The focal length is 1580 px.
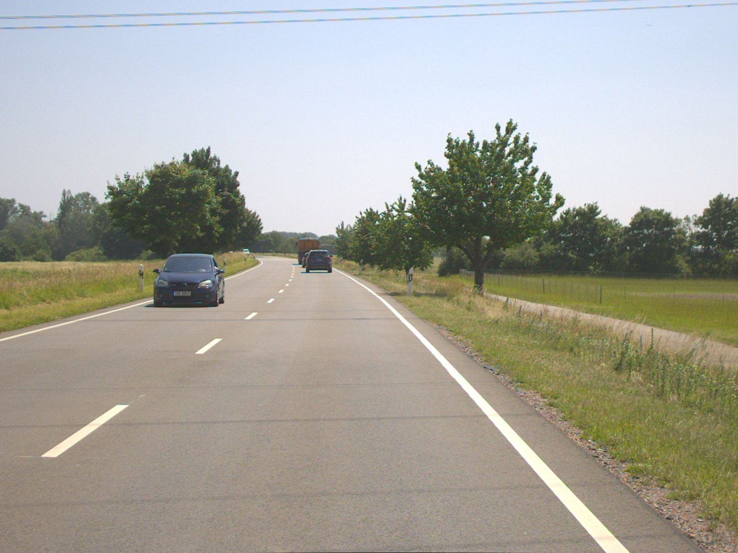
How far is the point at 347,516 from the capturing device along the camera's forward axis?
30.2 ft

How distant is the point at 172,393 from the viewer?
55.1ft

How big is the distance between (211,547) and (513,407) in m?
7.68

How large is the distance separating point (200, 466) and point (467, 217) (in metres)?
46.3

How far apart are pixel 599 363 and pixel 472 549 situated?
14.5 m

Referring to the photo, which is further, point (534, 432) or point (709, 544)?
point (534, 432)

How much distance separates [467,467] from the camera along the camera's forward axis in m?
11.3

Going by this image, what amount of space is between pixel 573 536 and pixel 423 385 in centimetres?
934

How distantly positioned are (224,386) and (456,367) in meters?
4.18

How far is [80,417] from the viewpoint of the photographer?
47.3ft

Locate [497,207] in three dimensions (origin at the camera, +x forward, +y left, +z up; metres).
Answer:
(57.15, -4.65, 2.49)

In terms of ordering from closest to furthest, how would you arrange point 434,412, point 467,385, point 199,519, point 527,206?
point 199,519 → point 434,412 → point 467,385 → point 527,206

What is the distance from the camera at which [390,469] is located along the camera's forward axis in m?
11.1

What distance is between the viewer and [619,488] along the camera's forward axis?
10277 millimetres

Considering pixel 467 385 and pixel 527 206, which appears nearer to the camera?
pixel 467 385

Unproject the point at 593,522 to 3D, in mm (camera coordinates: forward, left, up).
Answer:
(9013, -1281, -1397)

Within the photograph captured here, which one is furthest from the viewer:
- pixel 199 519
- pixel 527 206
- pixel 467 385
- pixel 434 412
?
pixel 527 206

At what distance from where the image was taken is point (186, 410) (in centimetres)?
1504

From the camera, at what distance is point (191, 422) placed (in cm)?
1415

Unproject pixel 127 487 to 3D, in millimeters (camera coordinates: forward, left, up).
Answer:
(10179, 1549, -1351)

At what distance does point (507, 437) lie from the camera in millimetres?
13058

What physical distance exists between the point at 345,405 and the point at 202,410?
1.47m

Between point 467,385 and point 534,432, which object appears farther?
point 467,385
